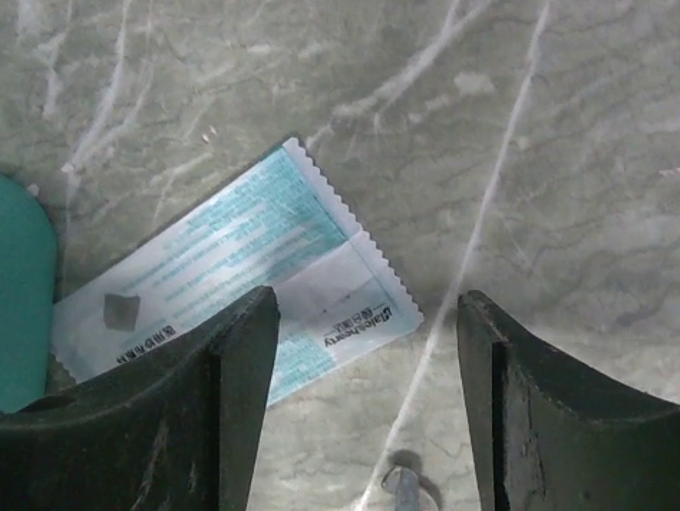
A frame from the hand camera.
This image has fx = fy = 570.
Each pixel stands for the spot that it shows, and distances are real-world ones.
### How far apart, point to point, are the spot at pixel (495, 210) and the spot at pixel (115, 0)? No need to be exact.
0.11m

### How far apart, point to point, are the spot at pixel (600, 184) and the spot at pixel (597, 330)? No need to be exact.
0.04m

### How far apart, point to point, are the spot at pixel (33, 92) and the spot at pixel (172, 217)? No need to be exact.
0.05m

### From where this photo was taken, how far away is the spot at pixel (597, 330)? No need to be exact.
0.15m

### Please tell me the depth of the spot at pixel (172, 217) as seen from the camera. No need to be exact.
0.16m

### Guess how far the spot at pixel (115, 0) is from the lens. No need to be exact.
0.14m

